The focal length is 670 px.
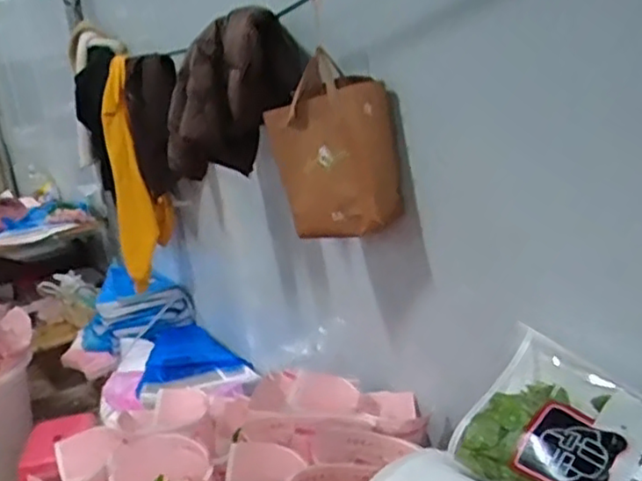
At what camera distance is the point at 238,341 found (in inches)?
82.99

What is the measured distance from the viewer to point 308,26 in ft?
4.371

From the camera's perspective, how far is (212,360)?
207.3 centimetres

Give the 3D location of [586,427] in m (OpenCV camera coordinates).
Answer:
(0.328, 0.232, 0.826)

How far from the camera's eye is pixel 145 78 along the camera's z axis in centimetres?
195.1

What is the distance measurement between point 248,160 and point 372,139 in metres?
0.456

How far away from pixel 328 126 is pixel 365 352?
56.0cm

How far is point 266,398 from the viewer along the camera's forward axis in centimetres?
136.9

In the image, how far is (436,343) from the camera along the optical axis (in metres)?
1.323

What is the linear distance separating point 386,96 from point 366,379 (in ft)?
2.291

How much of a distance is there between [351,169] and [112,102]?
1.236m

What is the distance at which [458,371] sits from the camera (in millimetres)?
1319

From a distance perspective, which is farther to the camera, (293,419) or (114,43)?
(114,43)

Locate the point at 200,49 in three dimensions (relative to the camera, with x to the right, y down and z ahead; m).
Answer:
(-0.264, -0.420, 1.469)

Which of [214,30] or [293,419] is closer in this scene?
[293,419]

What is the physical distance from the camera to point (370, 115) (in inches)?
46.50

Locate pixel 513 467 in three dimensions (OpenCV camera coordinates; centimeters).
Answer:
(24.6, 29.1, 85.6)

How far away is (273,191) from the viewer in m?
1.655

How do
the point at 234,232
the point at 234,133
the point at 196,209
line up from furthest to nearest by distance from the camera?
1. the point at 196,209
2. the point at 234,232
3. the point at 234,133

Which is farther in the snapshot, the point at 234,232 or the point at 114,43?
the point at 114,43

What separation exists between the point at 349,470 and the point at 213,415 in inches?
15.35

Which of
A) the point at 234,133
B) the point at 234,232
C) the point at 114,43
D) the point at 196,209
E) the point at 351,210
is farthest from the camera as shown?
the point at 114,43

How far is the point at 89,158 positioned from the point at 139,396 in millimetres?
960
